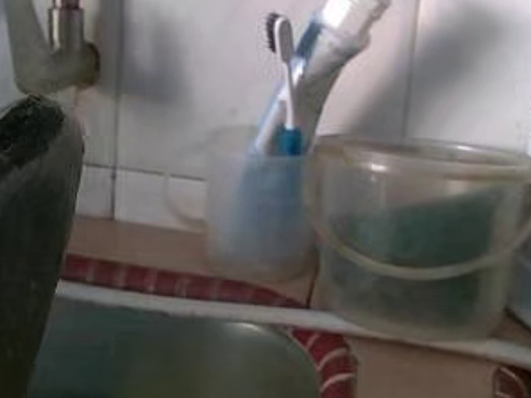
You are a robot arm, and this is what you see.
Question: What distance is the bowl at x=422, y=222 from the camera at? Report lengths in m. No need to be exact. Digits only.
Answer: 0.34

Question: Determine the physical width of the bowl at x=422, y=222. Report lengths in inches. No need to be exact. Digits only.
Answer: 4

